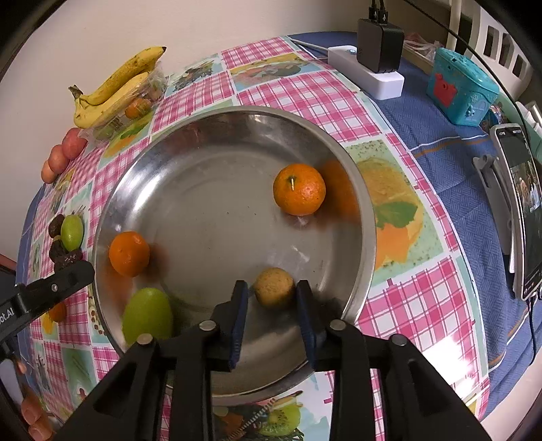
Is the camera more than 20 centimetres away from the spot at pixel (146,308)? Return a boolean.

false

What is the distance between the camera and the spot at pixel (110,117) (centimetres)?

23.3 centimetres

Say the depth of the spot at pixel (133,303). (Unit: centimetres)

11.2 centimetres

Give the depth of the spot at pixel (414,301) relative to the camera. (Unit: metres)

0.113 metres

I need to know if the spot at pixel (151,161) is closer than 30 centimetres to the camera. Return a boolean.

true

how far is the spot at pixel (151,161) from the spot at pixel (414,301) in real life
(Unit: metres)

0.260 metres

